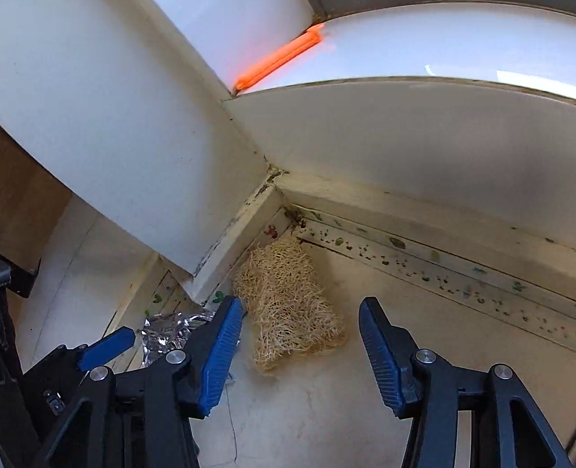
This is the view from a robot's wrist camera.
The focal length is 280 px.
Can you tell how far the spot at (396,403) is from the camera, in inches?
2.6 inches
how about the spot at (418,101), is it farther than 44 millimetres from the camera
Yes
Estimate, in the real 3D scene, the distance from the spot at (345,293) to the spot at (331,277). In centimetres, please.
1.6 centimetres
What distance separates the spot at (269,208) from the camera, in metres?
0.208 metres
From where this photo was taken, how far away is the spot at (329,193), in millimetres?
170 millimetres
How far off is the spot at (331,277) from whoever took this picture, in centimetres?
17.8 centimetres
